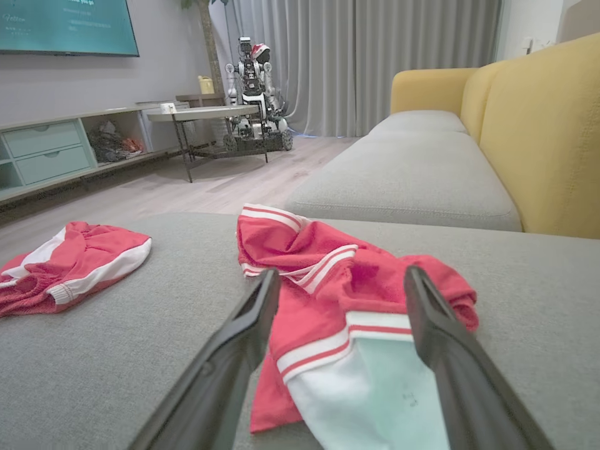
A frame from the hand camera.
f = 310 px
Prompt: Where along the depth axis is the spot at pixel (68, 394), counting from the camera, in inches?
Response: about 10.4 in

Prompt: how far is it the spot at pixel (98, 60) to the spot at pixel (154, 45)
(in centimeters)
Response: about 54.9 cm

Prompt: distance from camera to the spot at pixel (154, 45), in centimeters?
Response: about 270.2 cm

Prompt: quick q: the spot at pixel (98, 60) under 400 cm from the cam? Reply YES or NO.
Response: YES

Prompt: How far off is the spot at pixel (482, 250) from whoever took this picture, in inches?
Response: about 14.6 in

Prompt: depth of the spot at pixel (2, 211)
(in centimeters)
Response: about 204.2 cm

